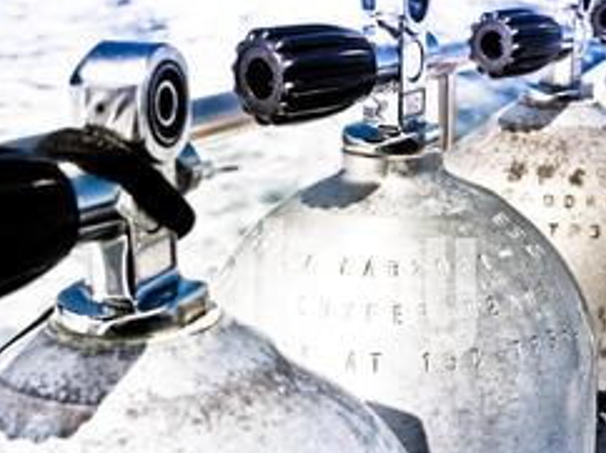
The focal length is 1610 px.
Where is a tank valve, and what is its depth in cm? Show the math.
Pixel: (346, 61)
Endpoints: (239, 96), (429, 36)
Apparent span = sqrt((429 - 239)**2 + (96 - 36)**2) = 199 px
Real span ~ 8.5 cm
Distance from the camera = focal length * real span / apparent span = 1610 * 8.5 / 199 = 68.8 cm
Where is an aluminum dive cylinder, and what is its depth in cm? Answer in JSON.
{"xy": [431, 316], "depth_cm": 69.5}
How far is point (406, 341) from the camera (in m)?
0.693
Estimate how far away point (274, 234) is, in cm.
74.3
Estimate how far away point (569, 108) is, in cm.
93.6
